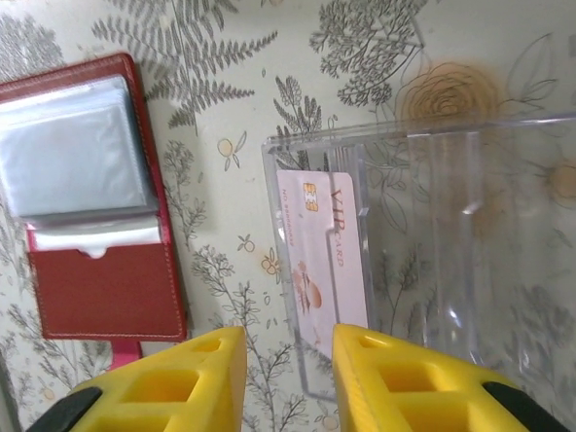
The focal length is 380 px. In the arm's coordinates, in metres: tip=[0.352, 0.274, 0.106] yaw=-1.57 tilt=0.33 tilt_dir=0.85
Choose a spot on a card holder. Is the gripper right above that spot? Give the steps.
Card holder: at (106, 296)
Going straight down, the gripper lands at: (326, 254)
Offset right in the image ≈ -0.134 m
Offset up in the image ≈ -0.049 m
Image right, in the arm's axes = (cos(yaw), sin(yaw)) = (cos(-1.57), sin(-1.57)) = (0.001, -1.000)
Image up, in the arm's axes = (-sin(yaw), cos(yaw)) = (1.000, 0.001)
Move = offset right × image right + offset up × image up = -0.134 × (0.001, -1.000) + (-0.049) × (1.000, 0.001) = (-0.049, 0.134) m
Target = tip + move = (0.352, 0.274) + (-0.049, 0.134) = (0.303, 0.408) m
Length of the move = √((-0.049)² + 0.134²) = 0.143 m
Lined up (within 0.02 m)? 0.143 ≥ 0.02, so no
